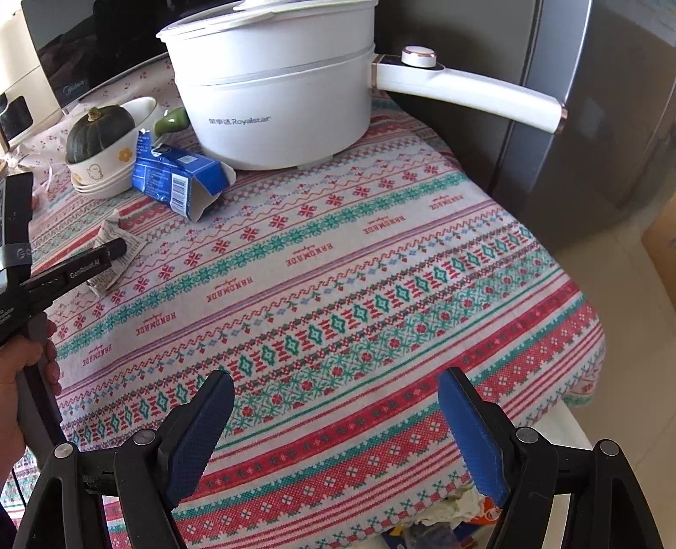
**Question:** From the camera's viewpoint, is the white bin at <456, 515> closer in than the surface at <555, 166>?
A: Yes
B: No
**Answer:** A

**Question:** distance from camera to the surface at <571, 235>?
A: 37.1 inches
B: 19.5 inches
**Answer:** B

**Question:** Please report the distance between the lens and the long handle at <469, 93>.
A: 5.4 inches
B: 9.5 inches
**Answer:** B

**Question:** Looking at this photo, what's the depth of the surface at <129, 64>?
A: 22.8 inches
B: 11.3 inches
**Answer:** B

**Question:** Is the surface at <346, 23> nearer the camera than the surface at <548, 433> is?
A: No
B: Yes
**Answer:** B

**Question:** Who's farther from the camera here, the surface at <136, 417> or the surface at <453, 398>?
A: the surface at <453, 398>
B: the surface at <136, 417>
**Answer:** B

**Question:** Please determine how far apart the long handle at <469, 93> and the white bin at <456, 515> are.
A: 18.2 inches
B: 33.8 inches
**Answer:** A

